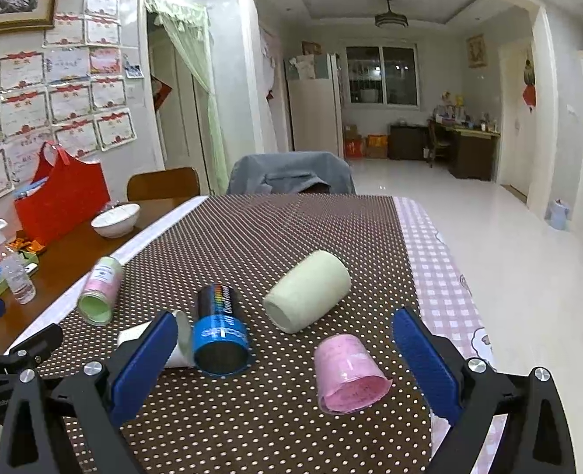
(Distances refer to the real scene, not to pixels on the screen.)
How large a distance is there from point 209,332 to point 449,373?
0.814 feet

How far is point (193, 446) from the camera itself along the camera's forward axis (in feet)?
0.641

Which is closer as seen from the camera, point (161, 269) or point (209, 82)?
point (161, 269)

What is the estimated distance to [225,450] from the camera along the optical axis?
19.4 cm

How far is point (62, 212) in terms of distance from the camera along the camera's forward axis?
28.86 inches

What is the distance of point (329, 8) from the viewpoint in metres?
3.003

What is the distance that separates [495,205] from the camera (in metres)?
2.374

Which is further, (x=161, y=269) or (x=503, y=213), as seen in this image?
(x=503, y=213)

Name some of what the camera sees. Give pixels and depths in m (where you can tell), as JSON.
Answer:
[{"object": "pale green cup", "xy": [305, 297], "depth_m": 0.316}, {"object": "pink cup", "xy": [347, 372], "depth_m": 0.217}, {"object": "blue cup", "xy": [220, 332], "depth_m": 0.266}, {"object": "white cup", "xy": [183, 342]}]

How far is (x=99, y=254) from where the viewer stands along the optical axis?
578mm

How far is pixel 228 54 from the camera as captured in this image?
1995 millimetres

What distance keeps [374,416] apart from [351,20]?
515.2 cm

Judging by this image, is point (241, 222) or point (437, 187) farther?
point (437, 187)

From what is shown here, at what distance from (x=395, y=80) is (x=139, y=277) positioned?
5088 mm

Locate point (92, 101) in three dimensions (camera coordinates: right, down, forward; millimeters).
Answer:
(-1003, -687, 956)

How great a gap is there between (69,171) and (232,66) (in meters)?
1.867

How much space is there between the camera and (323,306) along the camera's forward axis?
329 millimetres

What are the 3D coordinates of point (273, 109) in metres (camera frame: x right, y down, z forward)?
(-0.197, -1.449, 2.824)
